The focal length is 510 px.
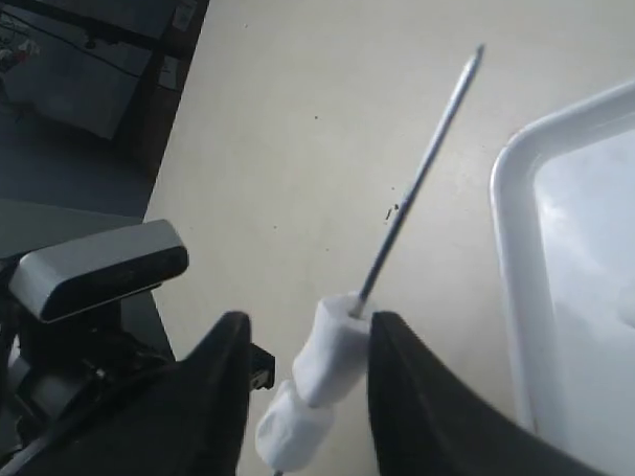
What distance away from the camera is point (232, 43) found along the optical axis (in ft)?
2.078

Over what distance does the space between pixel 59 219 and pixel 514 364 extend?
1393mm

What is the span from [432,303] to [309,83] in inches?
9.81

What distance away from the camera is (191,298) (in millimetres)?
608

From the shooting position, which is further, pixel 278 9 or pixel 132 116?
pixel 132 116

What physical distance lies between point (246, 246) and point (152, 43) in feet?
3.775

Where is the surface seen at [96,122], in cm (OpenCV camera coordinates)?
(-73.2, -38.2, 169.8)

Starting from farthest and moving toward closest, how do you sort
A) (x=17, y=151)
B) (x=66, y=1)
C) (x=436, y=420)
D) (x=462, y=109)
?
(x=17, y=151), (x=66, y=1), (x=462, y=109), (x=436, y=420)

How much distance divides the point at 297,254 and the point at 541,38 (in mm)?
241

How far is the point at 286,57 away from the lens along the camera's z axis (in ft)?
1.650

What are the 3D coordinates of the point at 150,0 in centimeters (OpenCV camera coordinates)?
(-52.9, -75.1, 160.2)

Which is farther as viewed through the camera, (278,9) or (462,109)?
(278,9)

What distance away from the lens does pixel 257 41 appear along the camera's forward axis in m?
0.568

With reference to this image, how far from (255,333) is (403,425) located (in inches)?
15.25

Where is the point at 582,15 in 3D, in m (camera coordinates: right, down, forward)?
(0.126, -0.107, 0.245)

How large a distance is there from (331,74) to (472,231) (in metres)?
0.211

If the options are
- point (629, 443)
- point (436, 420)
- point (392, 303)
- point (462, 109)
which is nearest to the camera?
point (436, 420)

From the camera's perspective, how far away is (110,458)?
0.210 ft

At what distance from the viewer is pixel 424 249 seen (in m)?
0.309

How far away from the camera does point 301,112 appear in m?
0.459

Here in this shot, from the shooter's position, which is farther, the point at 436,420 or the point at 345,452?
the point at 345,452

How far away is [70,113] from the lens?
1.686 metres

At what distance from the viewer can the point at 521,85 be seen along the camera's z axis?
0.879ft
